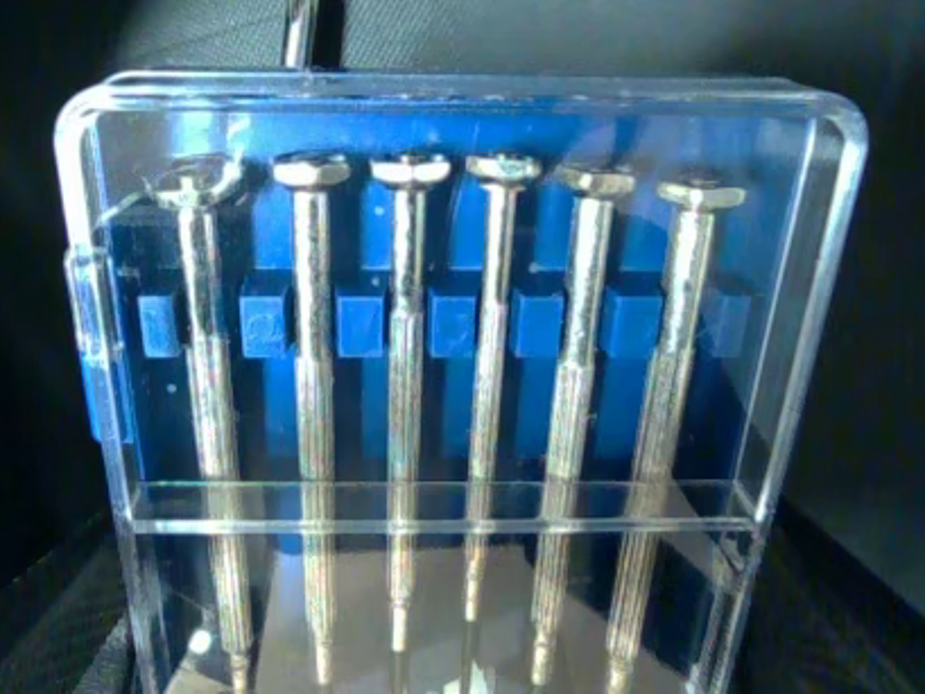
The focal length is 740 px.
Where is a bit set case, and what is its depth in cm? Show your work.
Position in the image: (451, 288)
Edge pixels: (85, 382), (809, 379)
Apparent size = sqrt((809 - 85)**2 + (382 - 379)**2) = 724 px
Physical size ~ 7.0 cm
Distance = focal length * physical size / apparent size = 740 * 7.0 / 724 = 7.2 cm
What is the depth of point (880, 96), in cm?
12.3
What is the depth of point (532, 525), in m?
0.08
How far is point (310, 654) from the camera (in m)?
0.08
